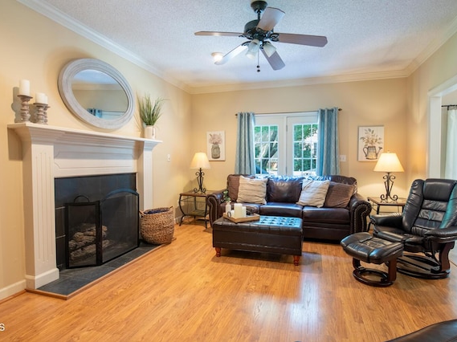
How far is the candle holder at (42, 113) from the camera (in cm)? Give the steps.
Endpoints: (41, 103), (41, 124)
Real size ≈ 19.4 cm
Size in the image = 124 − 103 = 21 px
Focal length ≈ 250 px
Distance from the camera = focal length × real size / size in the image = 250 × 19.4 / 21 = 231.0 cm
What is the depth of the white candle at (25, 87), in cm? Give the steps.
Endpoints: (24, 79), (24, 95)
Real size ≈ 14.4 cm
Size in the image = 95 − 79 = 16 px
Distance from the camera = focal length × real size / size in the image = 250 × 14.4 / 16 = 225.0 cm
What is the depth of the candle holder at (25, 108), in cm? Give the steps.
Endpoints: (23, 94), (27, 121)
Real size ≈ 24.3 cm
Size in the image = √((27 − 23)² + (121 − 94)²) = 27 px
Distance from the camera = focal length × real size / size in the image = 250 × 24.3 / 27 = 225.0 cm
